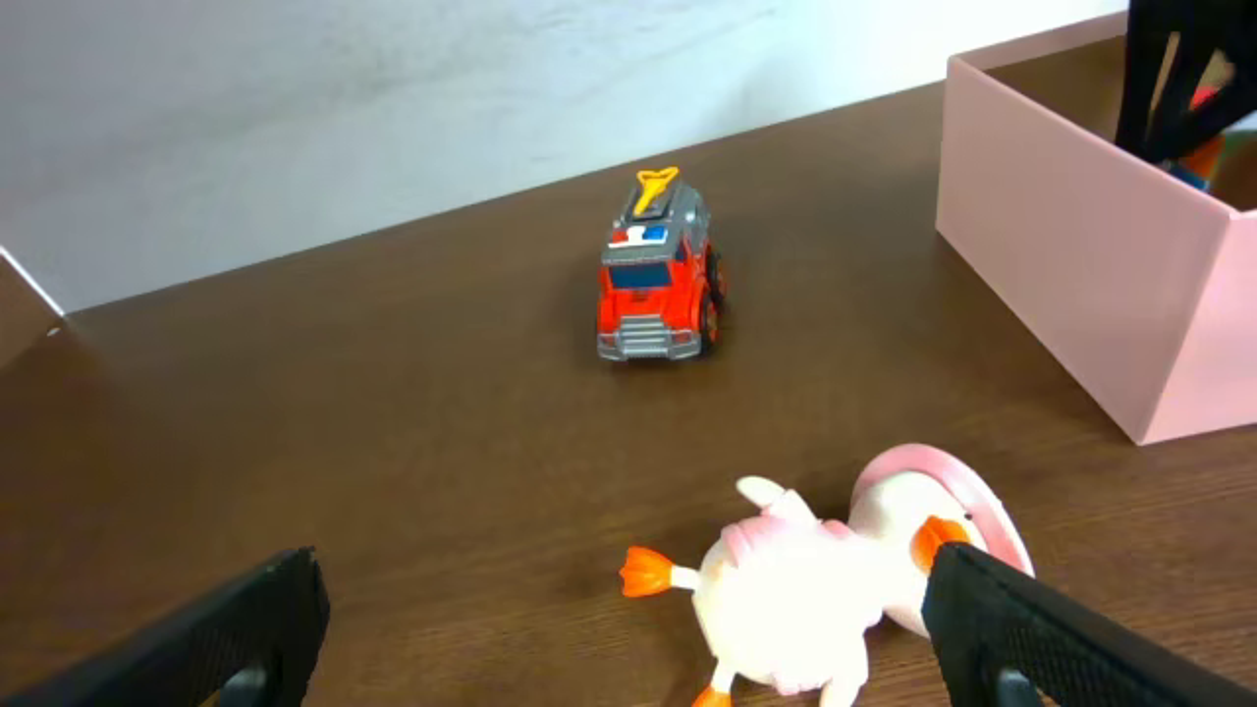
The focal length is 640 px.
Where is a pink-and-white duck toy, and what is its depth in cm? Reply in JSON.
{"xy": [800, 578], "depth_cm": 19.2}
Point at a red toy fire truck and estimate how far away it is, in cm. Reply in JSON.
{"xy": [660, 301], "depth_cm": 32.6}
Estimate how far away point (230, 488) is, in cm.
36.4
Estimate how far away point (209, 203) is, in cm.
58.4
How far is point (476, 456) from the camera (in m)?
0.34
